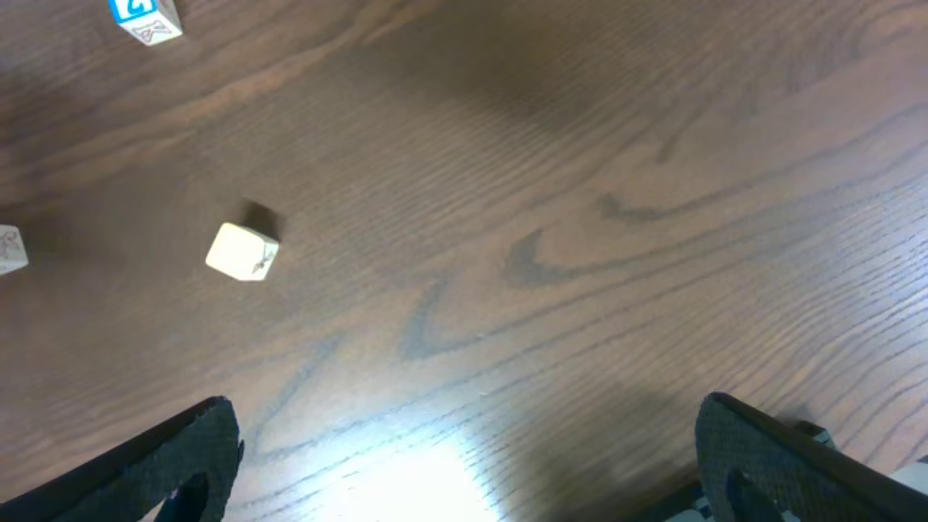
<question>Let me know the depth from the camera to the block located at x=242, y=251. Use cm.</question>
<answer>30.6</answer>
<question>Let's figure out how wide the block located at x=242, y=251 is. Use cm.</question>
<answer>4.0</answer>
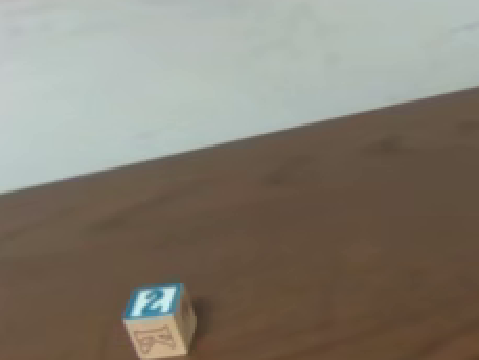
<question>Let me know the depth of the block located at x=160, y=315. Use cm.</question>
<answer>36.8</answer>
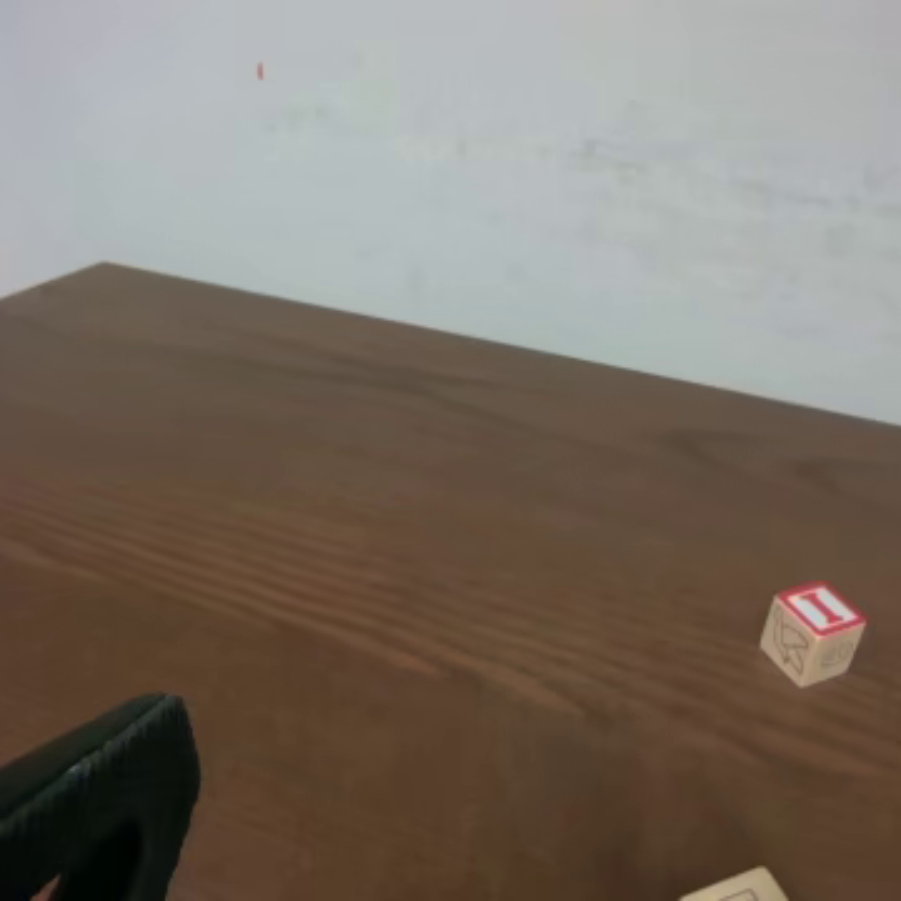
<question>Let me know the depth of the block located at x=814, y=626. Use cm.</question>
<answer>34.7</answer>
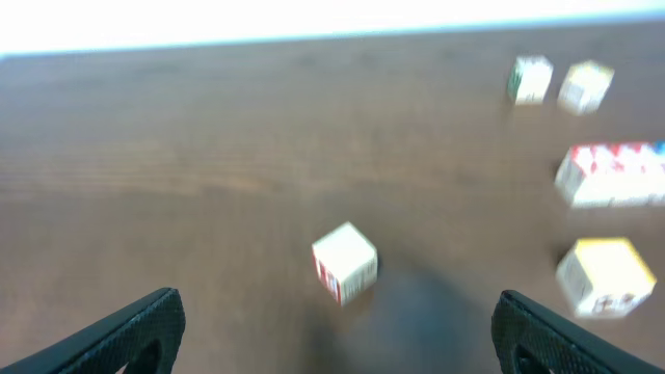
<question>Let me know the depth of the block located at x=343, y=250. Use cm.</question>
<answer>21.2</answer>
